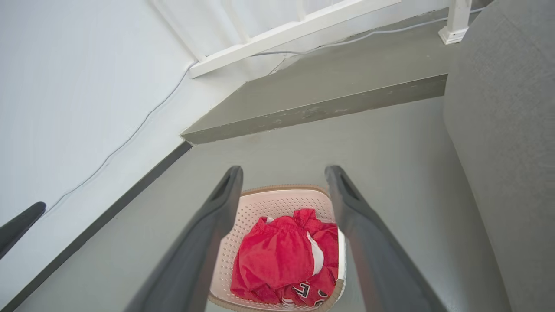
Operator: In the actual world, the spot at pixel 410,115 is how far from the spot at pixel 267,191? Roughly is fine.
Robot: about 421 mm
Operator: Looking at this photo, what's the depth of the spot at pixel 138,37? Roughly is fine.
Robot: about 657 mm
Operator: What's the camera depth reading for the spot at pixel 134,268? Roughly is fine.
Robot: about 675 mm
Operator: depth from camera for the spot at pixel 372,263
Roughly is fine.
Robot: about 65 mm
